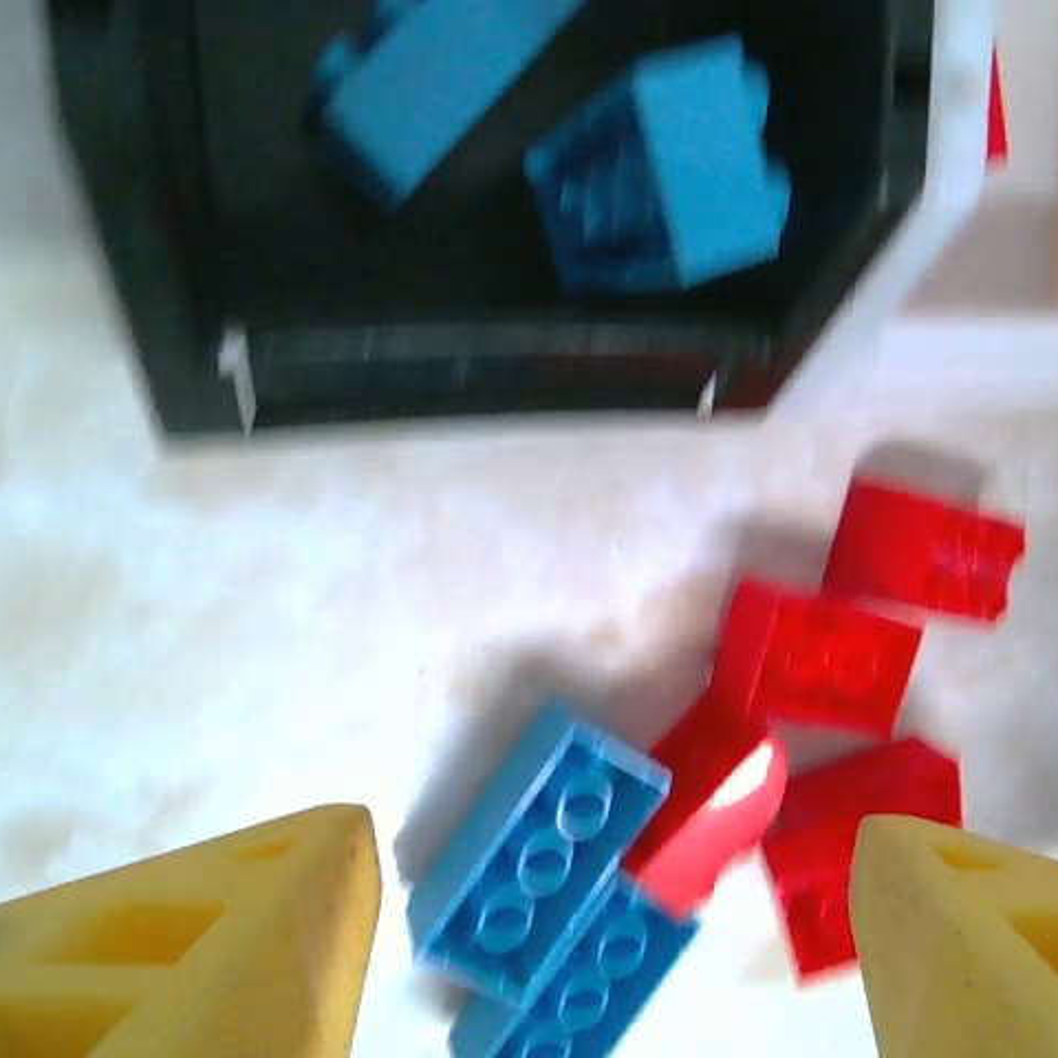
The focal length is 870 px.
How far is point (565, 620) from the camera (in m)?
0.217
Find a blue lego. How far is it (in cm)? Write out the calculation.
Location: (662, 197)
Edge pixels: (628, 73), (699, 284)
Size in the image = sqrt((699 - 628)**2 + (284 - 73)**2) = 223 px
True size ~ 3.4 cm
Depth = focal length * true size / size in the image = 870 * 3.4 / 223 = 13.3 cm
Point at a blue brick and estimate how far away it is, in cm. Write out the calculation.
Location: (505, 898)
Edge pixels: (451, 976), (616, 742)
Size in the image = sqrt((616 - 451)**2 + (976 - 742)**2) = 286 px
True size ~ 6.6 cm
Depth = focal length * true size / size in the image = 870 * 6.6 / 286 = 20.1 cm
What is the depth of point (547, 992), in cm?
21.3
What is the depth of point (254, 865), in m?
0.076
